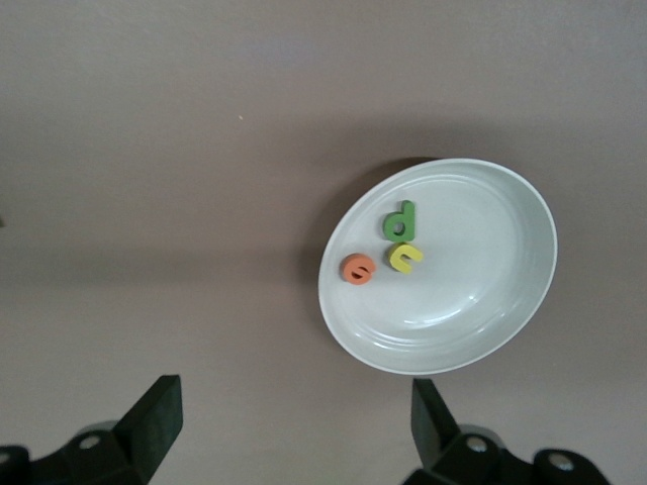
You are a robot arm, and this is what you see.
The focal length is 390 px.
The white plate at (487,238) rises 2 cm from the work surface.
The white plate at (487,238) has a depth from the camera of 33 cm.
